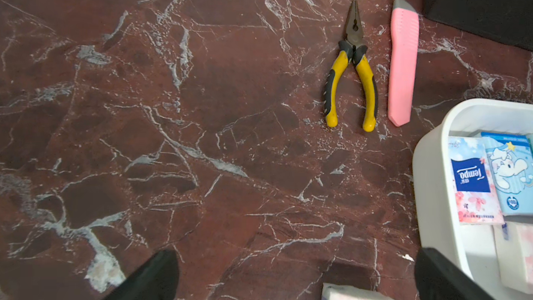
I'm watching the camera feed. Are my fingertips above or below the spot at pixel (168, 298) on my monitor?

Above.

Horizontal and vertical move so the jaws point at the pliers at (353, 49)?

65 mm to the right; 22 mm up.

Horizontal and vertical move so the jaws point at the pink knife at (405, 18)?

134 mm to the right; 49 mm up.

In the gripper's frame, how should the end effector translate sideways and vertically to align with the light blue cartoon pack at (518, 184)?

209 mm to the right; 72 mm down.

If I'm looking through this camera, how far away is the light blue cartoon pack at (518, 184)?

Approximately 237 mm.

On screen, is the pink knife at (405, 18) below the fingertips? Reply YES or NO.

NO.

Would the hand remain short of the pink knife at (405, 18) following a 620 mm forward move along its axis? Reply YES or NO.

NO.

